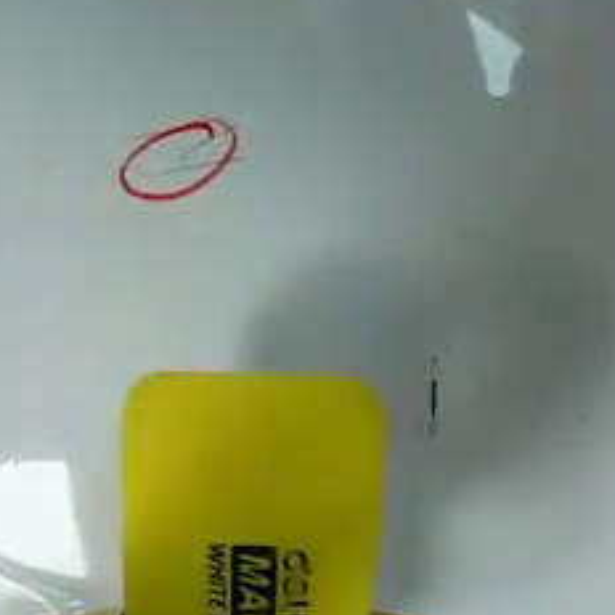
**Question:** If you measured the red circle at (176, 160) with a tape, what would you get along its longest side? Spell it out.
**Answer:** Four centimetres

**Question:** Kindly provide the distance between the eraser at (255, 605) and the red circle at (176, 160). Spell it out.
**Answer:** Thirteen centimetres

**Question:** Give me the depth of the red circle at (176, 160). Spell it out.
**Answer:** Sixteen centimetres

